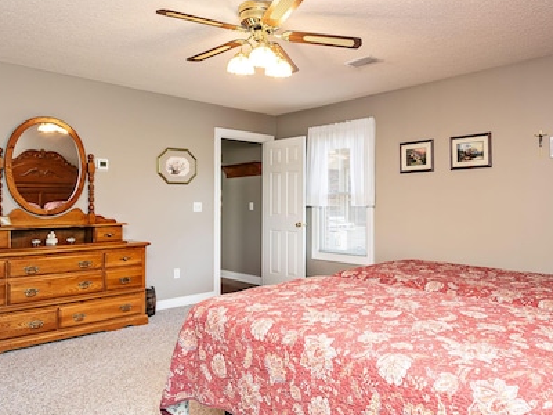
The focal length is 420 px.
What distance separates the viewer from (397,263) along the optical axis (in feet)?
11.1

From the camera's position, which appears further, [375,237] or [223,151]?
[223,151]

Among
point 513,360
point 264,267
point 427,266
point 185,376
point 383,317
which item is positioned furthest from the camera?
point 264,267

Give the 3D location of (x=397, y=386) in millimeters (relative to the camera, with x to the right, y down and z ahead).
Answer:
(379, 555, 1278)

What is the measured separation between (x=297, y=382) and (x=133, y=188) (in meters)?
3.70

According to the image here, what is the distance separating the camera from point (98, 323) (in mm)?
4150

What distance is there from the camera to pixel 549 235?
130 inches

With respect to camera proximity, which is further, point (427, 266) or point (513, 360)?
point (427, 266)

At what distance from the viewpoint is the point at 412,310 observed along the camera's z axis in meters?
1.94

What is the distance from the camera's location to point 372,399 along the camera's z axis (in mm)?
1338

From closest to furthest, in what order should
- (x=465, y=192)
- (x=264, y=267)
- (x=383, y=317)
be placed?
(x=383, y=317) → (x=465, y=192) → (x=264, y=267)

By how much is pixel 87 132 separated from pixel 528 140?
4.26 m

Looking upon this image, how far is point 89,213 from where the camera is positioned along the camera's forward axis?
4.48 metres

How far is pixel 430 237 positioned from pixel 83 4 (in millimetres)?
3511

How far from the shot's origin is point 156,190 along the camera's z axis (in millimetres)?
4967

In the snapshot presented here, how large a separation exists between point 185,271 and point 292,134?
7.44ft

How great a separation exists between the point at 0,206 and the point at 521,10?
177 inches

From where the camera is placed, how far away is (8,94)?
13.4ft

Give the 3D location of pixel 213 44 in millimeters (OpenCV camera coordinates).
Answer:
(-484, -1288, 3357)

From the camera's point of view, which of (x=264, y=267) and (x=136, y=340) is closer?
(x=136, y=340)

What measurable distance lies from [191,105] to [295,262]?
7.70 feet

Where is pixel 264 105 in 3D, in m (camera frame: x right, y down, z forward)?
(-0.13, -1.31, 5.38)

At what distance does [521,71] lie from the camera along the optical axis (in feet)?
11.3
